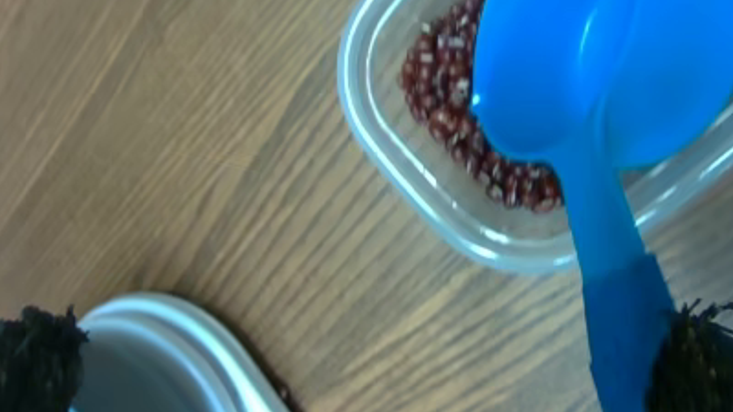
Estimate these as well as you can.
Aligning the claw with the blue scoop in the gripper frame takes 0.06 m to the right and 0.03 m up.
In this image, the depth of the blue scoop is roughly 0.19 m.
